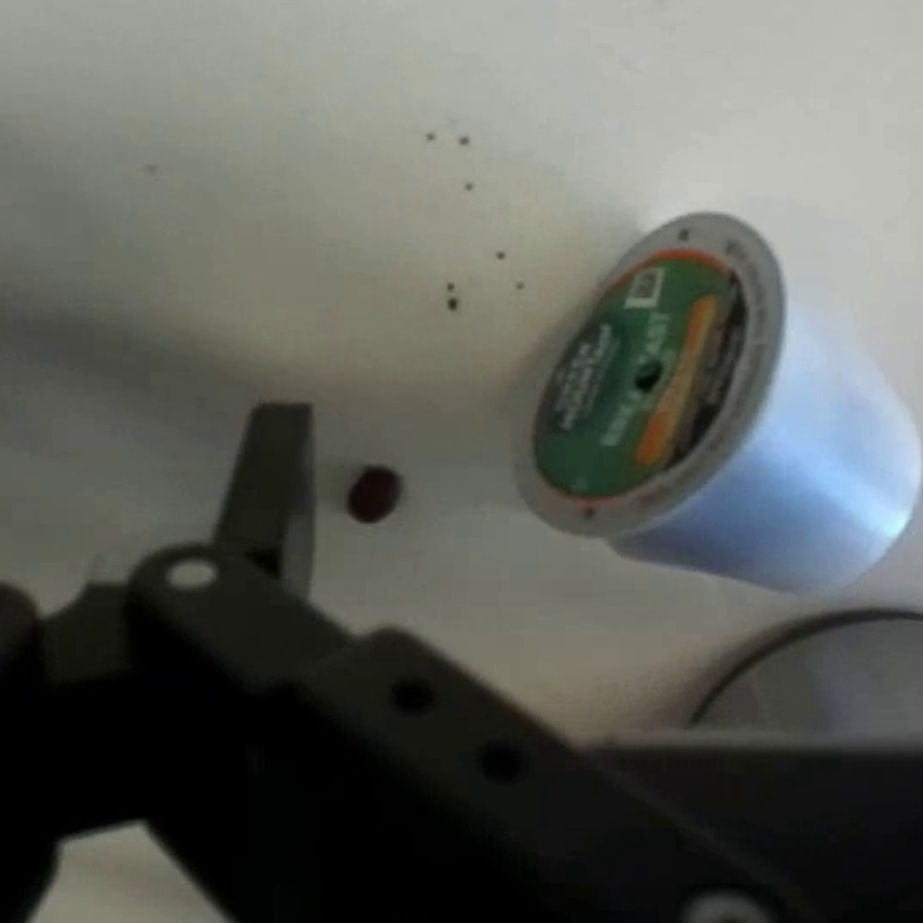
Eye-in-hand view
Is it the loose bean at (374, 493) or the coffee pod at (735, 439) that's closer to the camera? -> The coffee pod
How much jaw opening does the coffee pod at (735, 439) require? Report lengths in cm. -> Roughly 5.5 centimeters
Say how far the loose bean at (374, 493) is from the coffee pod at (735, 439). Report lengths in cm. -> Roughly 7.6 centimeters
